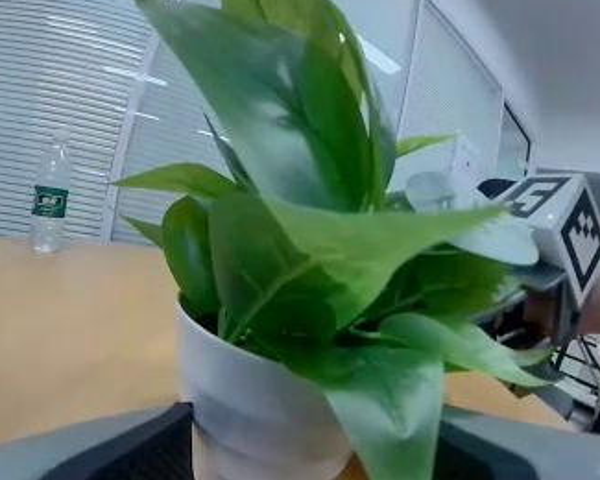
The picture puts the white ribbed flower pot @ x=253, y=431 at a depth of 3.7 in.
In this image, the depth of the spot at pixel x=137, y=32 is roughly 28.8 in.
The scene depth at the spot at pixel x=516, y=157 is 90.6 in.
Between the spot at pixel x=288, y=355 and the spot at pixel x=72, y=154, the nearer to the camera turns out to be the spot at pixel x=288, y=355.
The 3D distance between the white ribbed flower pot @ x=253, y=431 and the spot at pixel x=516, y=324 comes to 6.9 in.
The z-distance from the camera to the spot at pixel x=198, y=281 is 4.4 in.
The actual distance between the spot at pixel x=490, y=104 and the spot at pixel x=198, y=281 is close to 100.1 in.
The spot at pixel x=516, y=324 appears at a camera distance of 6.1 in.
